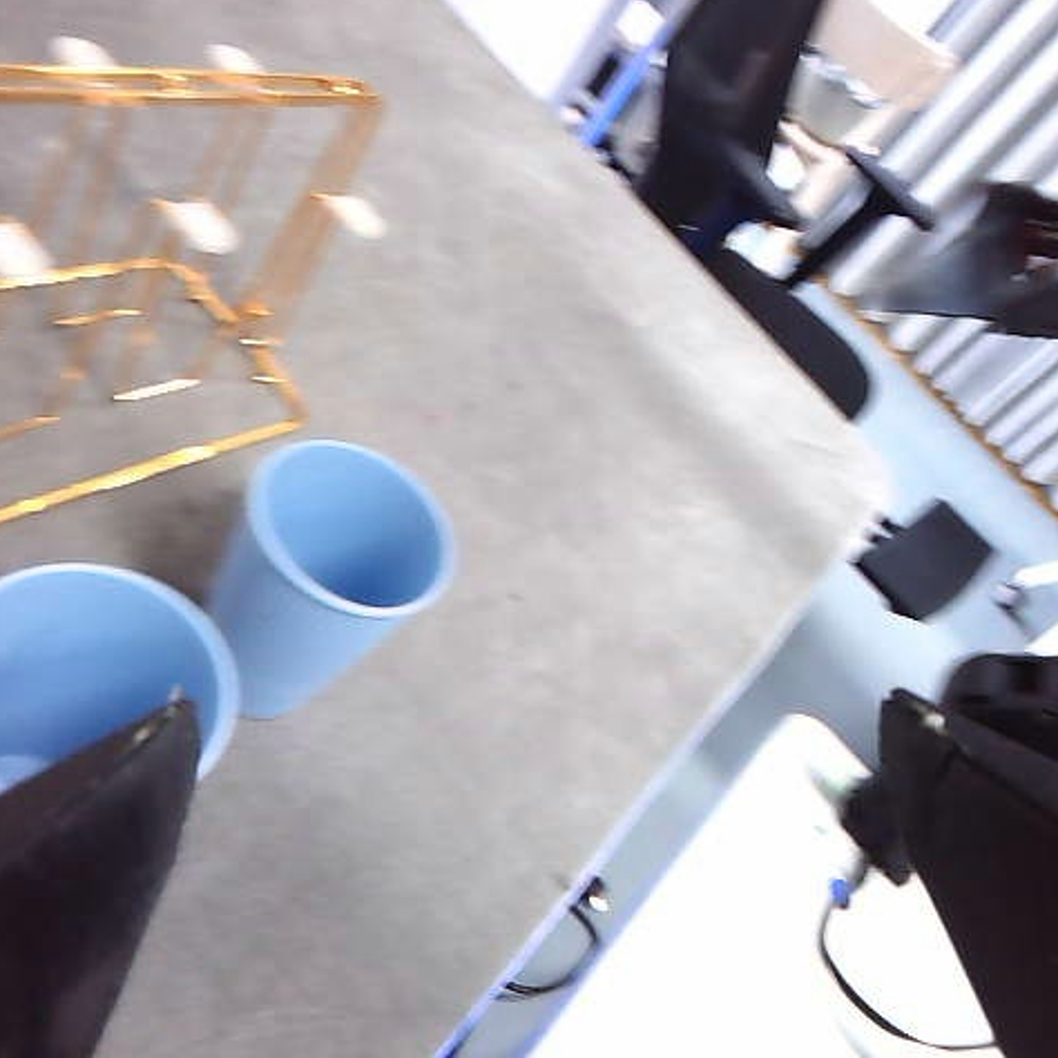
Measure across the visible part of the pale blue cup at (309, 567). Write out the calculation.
Physical span ≈ 7.9 cm
Opposite edges: (249, 490), (372, 648)
Apparent span = √((372 − 249)² + (648 − 490)²) = 200 px
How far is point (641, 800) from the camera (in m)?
0.533
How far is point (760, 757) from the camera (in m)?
0.606
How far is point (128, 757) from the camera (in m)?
0.111
